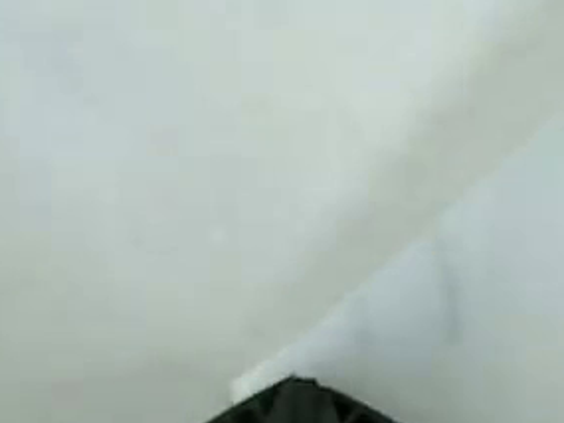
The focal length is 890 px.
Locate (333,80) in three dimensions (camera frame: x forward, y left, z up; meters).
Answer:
(0.132, -0.008, 0.019)

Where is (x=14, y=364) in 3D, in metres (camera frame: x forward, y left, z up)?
(0.145, 0.042, -0.024)

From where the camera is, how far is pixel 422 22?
129 mm

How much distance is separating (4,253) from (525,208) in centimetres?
8.0

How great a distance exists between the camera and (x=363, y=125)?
0.132 metres

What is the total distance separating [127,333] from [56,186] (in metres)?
0.025

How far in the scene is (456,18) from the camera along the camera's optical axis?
0.128 metres

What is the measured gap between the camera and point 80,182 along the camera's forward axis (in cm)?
14.0

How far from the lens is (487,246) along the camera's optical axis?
131 mm

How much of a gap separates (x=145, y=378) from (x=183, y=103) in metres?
0.043

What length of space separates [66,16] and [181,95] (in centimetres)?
2.0

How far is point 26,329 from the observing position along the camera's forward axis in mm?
144

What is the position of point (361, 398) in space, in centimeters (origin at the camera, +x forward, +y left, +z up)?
(13.7, -1.2, -2.9)

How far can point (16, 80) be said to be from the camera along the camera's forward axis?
13.9cm

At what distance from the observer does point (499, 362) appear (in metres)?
0.133

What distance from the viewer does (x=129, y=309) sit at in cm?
14.1

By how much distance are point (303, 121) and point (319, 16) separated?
1.5cm
